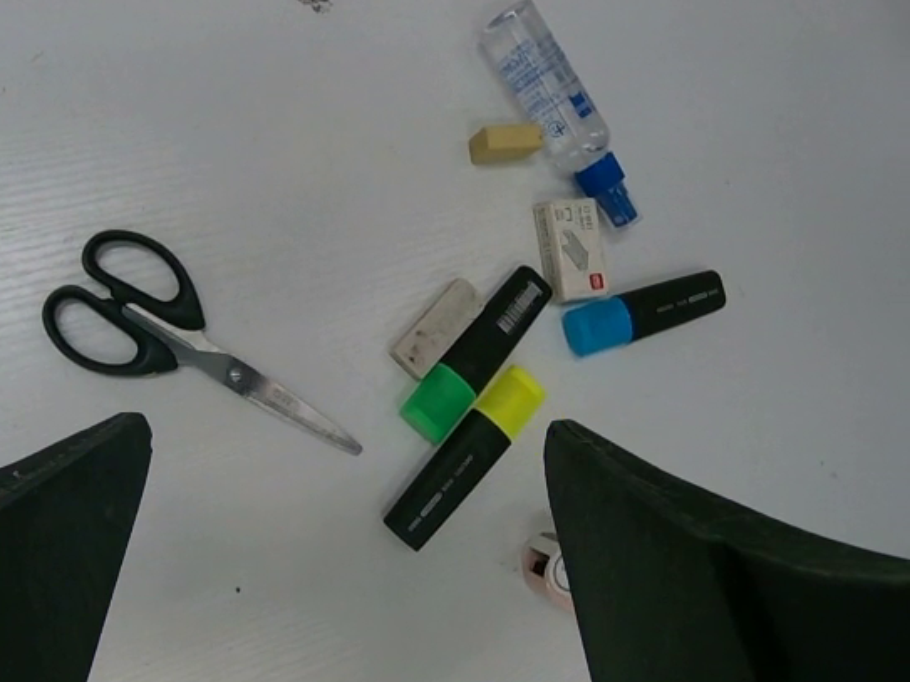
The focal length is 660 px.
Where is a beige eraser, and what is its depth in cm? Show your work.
Location: (503, 143)
Edges: (468, 146), (543, 142)
Apparent size = sqrt((543 - 468)^2 + (146 - 142)^2) = 75 px
Physical size: about 3.9 cm
Distance from the camera = focal length * physical size / apparent size = 660 * 3.9 / 75 = 34.3 cm
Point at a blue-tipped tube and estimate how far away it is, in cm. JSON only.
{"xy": [550, 84], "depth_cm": 33.6}
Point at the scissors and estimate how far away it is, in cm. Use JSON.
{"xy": [158, 320], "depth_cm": 29.6}
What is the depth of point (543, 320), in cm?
35.5
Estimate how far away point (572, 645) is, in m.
0.347
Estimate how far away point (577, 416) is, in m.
0.357
